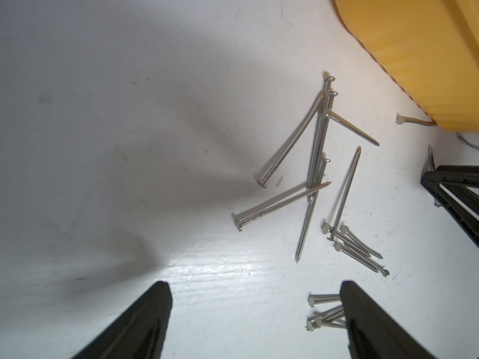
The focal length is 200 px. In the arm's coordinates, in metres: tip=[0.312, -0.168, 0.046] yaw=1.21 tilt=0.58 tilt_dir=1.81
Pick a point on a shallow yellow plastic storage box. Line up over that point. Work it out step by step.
Shallow yellow plastic storage box: pixel (462, 53)
Spot straight below the gripper: (231, 255)
Offset right in the image ~ 0.129 m
Offset up in the image ~ 0.114 m
Image right, in the arm's axes = (cos(yaw), sin(yaw)) = (cos(1.21), sin(1.21)) = (0.353, 0.936)
Image up, in the arm's axes = (-sin(yaw), cos(yaw)) = (-0.936, 0.353)
Move = offset right * image right + offset up * image up = 0.129 * (0.353, 0.936) + 0.114 * (-0.936, 0.353) = (-0.061, 0.161) m
Goal = tip + move = (0.312, -0.168) + (-0.061, 0.161) = (0.251, -0.007) m
Distance to move = sqrt((-0.061)**2 + 0.161**2) = 0.172 m
Lined up already (within 0.02 m)? 0.172 >= 0.02, so no
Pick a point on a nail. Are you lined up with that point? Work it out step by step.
Nail: pixel (316, 105)
Spot straight below the gripper: (231, 255)
Offset right in the image ~ 0.062 m
Offset up in the image ~ 0.088 m
Image right, in the arm's axes = (cos(yaw), sin(yaw)) = (cos(1.21), sin(1.21)) = (0.353, 0.936)
Image up, in the arm's axes = (-sin(yaw), cos(yaw)) = (-0.936, 0.353)
Move = offset right * image right + offset up * image up = 0.062 * (0.353, 0.936) + 0.088 * (-0.936, 0.353) = (-0.060, 0.089) m
Goal = tip + move = (0.312, -0.168) + (-0.060, 0.089) = (0.252, -0.079) m
Distance to move = sqrt((-0.060)**2 + 0.089**2) = 0.107 m
Lined up (within 0.02 m)? 0.107 >= 0.02, so no
